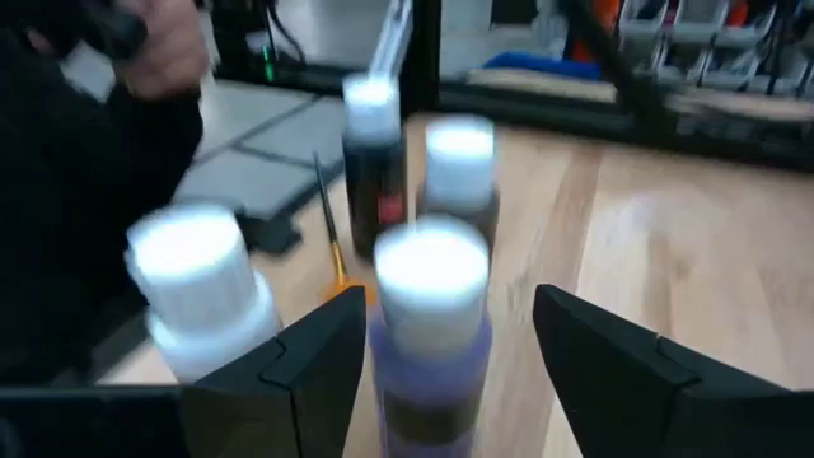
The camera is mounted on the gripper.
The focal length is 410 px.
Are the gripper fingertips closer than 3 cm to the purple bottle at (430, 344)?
yep
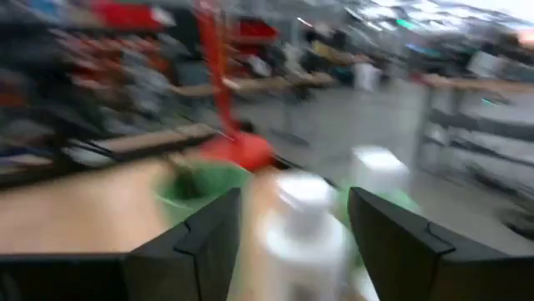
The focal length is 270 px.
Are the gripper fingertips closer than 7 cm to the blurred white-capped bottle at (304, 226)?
yep
